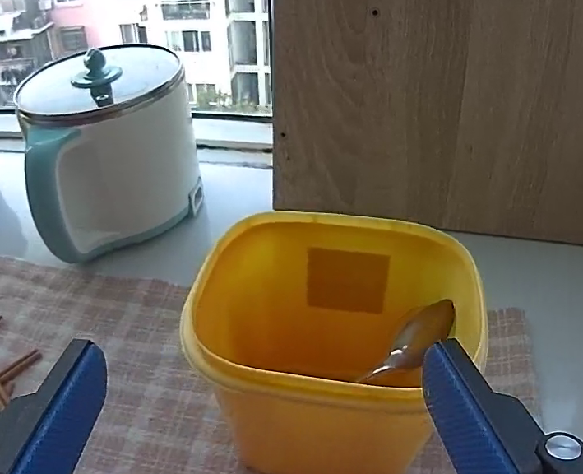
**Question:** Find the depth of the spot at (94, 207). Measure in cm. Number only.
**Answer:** 42.7

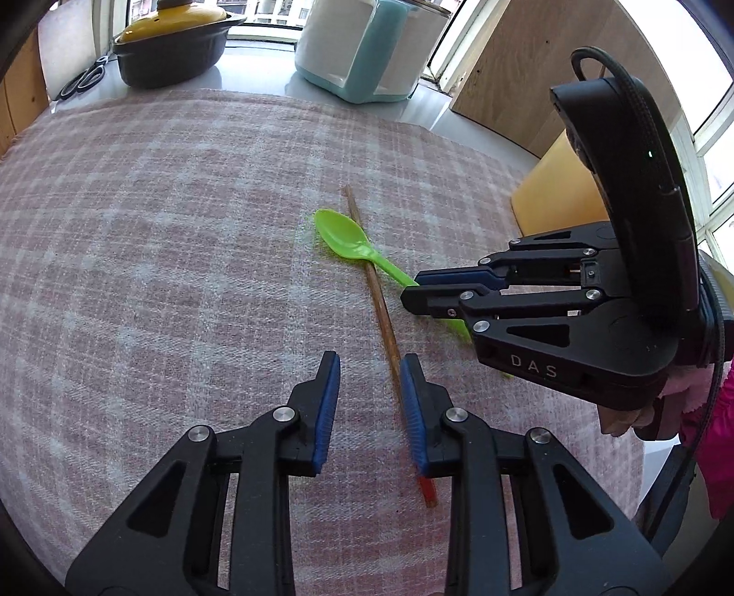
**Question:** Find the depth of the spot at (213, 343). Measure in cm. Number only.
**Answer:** 12.8

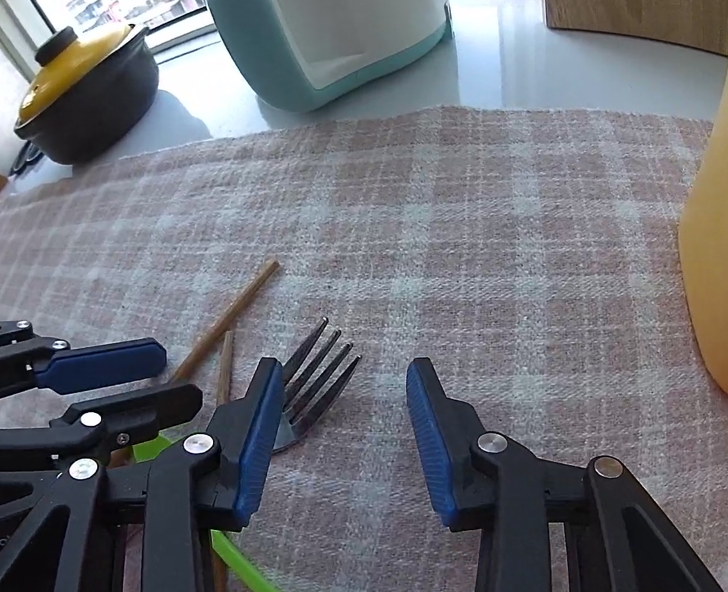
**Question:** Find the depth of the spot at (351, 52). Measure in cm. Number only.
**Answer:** 20.1

